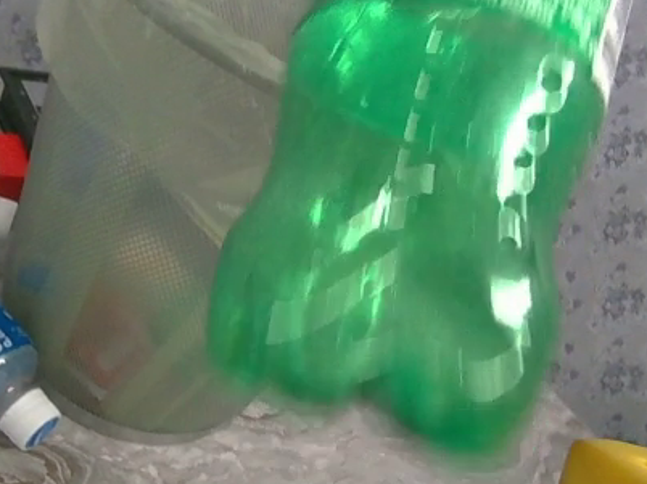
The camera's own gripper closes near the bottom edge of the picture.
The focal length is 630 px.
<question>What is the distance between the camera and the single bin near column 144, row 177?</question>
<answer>292 mm.</answer>
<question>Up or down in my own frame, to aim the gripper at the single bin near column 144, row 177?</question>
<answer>Down.</answer>
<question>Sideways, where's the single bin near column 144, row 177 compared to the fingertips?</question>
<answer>Left: 44 mm.</answer>
